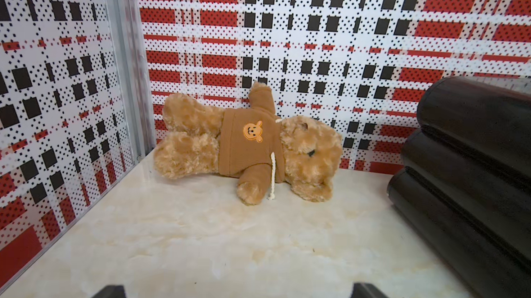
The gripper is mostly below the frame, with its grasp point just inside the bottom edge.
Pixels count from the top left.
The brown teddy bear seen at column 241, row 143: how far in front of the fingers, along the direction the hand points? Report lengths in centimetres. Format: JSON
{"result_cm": 29.2}
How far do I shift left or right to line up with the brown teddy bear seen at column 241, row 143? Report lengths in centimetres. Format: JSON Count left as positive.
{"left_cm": -1.0}
